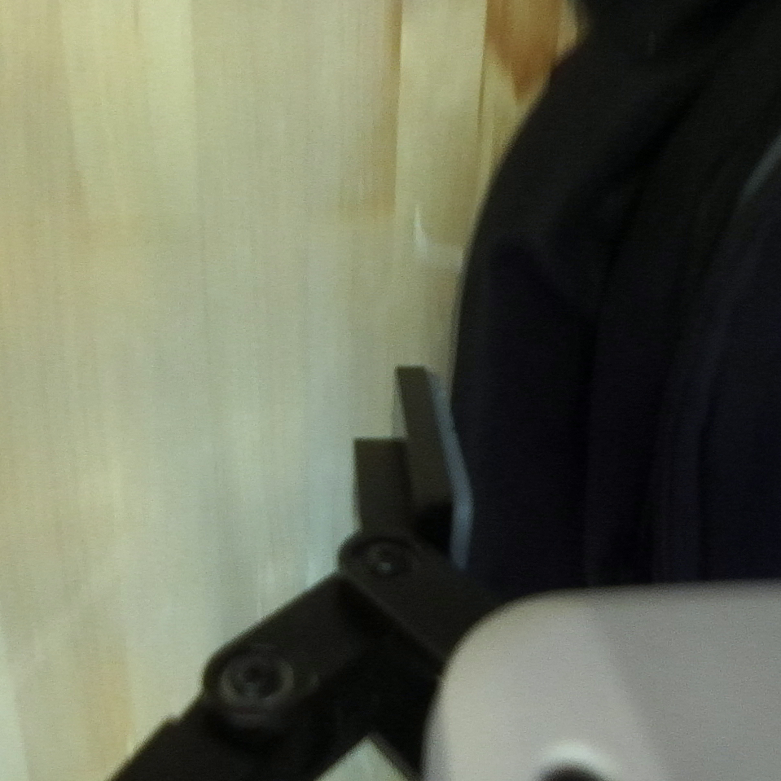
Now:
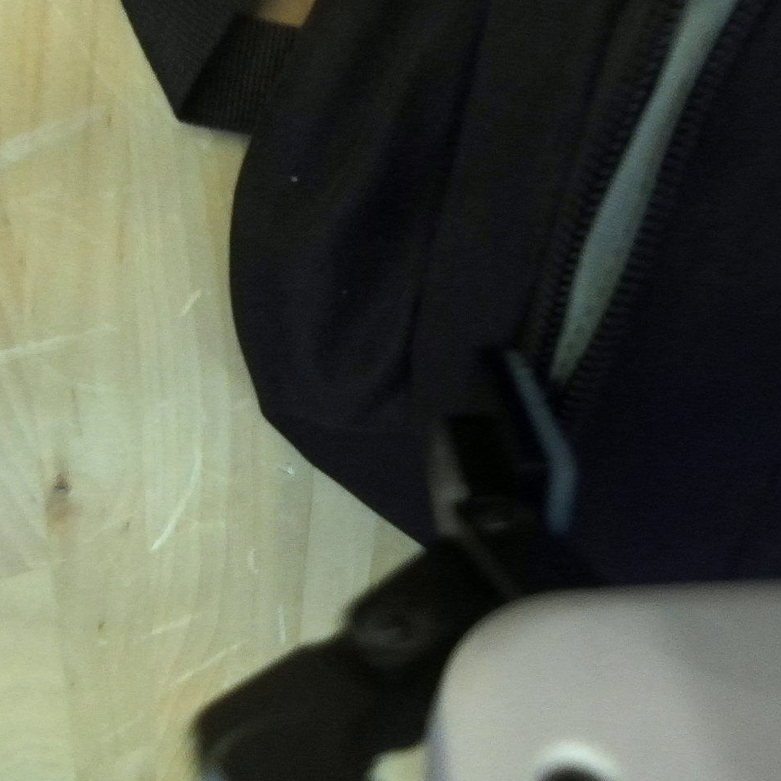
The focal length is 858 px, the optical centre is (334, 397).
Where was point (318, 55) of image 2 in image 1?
moved
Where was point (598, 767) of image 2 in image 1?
on the gripper
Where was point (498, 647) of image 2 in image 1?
on the gripper
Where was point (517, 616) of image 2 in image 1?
on the gripper
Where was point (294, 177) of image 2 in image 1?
moved
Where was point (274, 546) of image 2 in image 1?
out of view
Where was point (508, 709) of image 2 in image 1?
on the gripper
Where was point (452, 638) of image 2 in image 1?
on the gripper
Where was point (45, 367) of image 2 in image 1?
out of view
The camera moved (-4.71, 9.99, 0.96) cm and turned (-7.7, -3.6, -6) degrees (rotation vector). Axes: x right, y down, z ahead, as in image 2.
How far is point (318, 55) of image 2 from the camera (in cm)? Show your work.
Same point in image 1: it moved, so can't triangulate
Estimated depth ≈ 18.3 cm
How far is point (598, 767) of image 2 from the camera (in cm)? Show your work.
Same point in image 1: it moves with the camera, so can't triangulate
Estimated depth ≈ 6.7 cm
